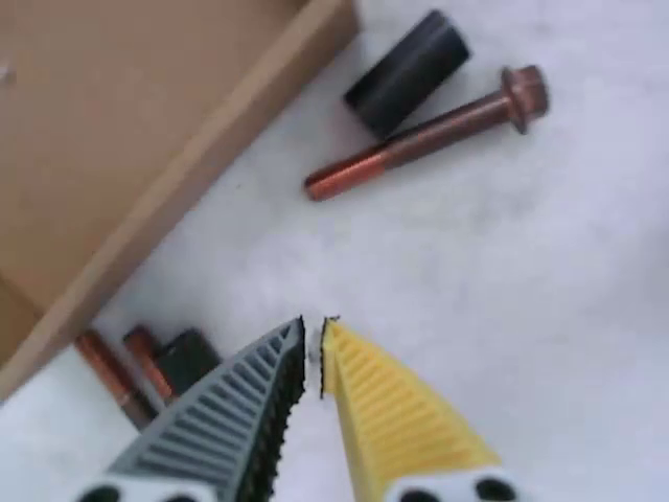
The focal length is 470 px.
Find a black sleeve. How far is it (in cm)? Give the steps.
Pixel: (408, 72)
Edge pixels: (388, 53), (429, 95)
Apparent size = sqrt((429 - 388)^2 + (95 - 53)^2) = 59 px
Physical size: about 1.9 cm
Distance = focal length * physical size / apparent size = 470 * 1.9 / 59 = 15.1 cm
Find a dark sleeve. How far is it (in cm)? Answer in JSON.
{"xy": [190, 360], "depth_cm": 18.5}
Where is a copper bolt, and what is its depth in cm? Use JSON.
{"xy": [430, 136], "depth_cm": 15.8}
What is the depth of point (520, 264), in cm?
16.9
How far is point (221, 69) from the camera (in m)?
0.165
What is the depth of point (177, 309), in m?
0.186
